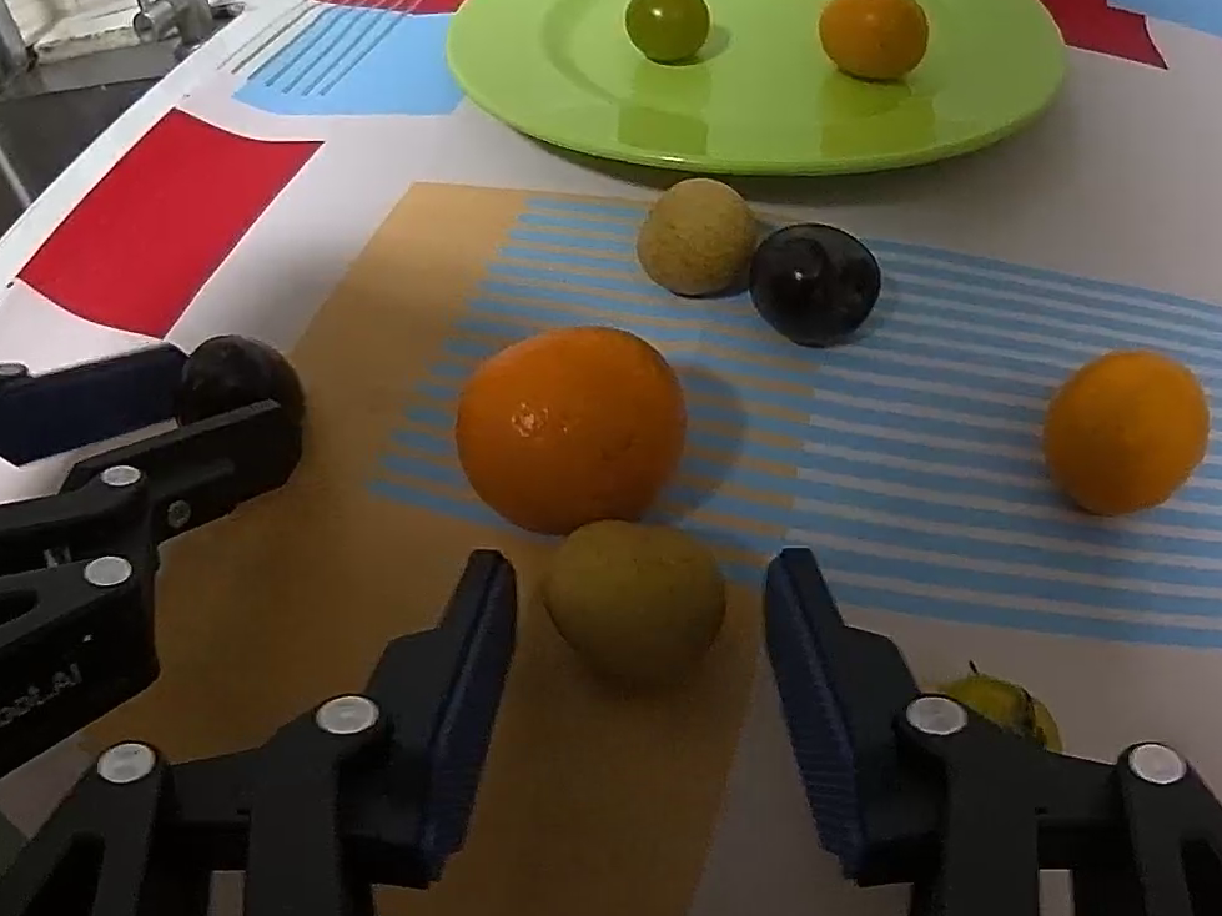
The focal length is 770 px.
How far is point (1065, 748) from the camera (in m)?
0.10
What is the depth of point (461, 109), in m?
0.25
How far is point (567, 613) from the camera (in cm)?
11.3
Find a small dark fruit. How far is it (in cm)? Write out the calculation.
Location: (818, 278)
Opposite edges: (758, 246), (866, 318)
Apparent size = √((866 - 758)² + (318 - 246)²) = 130 px
True size ≈ 2.7 cm
Depth = focal length · true size / apparent size = 770 · 2.7 / 130 = 16.0 cm
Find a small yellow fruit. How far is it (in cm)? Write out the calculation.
Location: (638, 594)
Opposite edges: (544, 581), (721, 626)
Apparent size = √((721 - 544)² + (626 - 581)²) = 183 px
True size ≈ 2.8 cm
Depth = focal length · true size / apparent size = 770 · 2.8 / 183 = 11.8 cm
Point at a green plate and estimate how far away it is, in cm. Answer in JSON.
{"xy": [541, 54], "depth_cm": 24.5}
